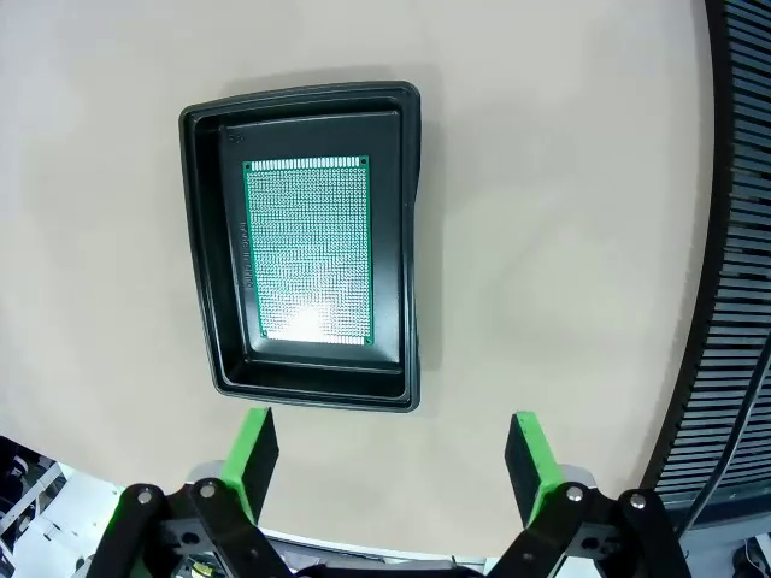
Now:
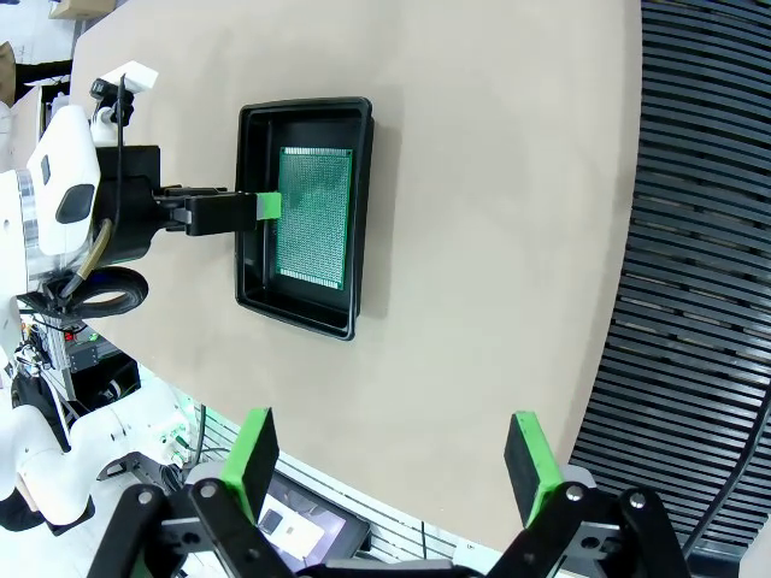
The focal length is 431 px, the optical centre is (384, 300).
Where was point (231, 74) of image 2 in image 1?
[142, 66]
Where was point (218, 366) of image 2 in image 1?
[187, 461]
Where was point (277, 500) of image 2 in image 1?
hidden
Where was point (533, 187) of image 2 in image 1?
[617, 188]
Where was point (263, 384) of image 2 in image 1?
hidden
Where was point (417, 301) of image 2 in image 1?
[482, 339]
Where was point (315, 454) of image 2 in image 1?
[349, 530]
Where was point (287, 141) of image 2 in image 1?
[252, 153]
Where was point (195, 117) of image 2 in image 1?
[88, 137]
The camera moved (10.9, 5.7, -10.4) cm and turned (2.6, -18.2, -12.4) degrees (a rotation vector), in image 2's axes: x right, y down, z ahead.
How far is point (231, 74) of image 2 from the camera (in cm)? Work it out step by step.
Match in image 1: (142, 66)
Lens distortion: too large to triangulate
Estimated depth ≈ 38.6 cm
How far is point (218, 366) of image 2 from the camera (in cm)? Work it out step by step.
Match in image 1: (187, 461)
Lens distortion: too large to triangulate
Estimated depth ≈ 50.5 cm
